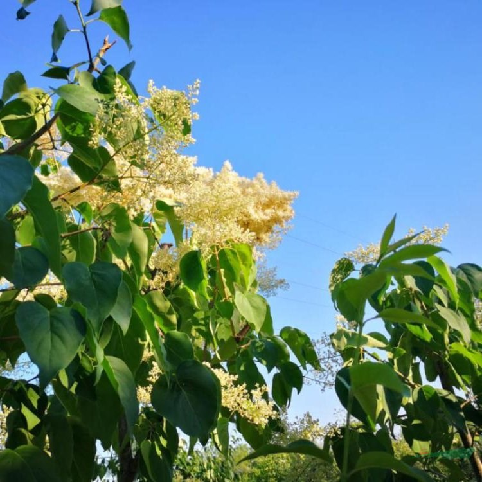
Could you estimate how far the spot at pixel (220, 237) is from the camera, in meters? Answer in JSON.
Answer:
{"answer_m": 1.464}
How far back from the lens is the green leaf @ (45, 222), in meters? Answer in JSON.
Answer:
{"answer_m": 1.124}
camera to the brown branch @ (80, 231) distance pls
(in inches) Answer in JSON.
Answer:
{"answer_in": 49.7}
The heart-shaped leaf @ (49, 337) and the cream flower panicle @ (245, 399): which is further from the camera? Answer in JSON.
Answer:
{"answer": "cream flower panicle"}
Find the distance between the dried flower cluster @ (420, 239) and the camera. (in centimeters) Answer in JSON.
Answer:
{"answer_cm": 174.1}
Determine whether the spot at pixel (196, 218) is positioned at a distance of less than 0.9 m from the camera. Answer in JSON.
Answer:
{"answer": false}
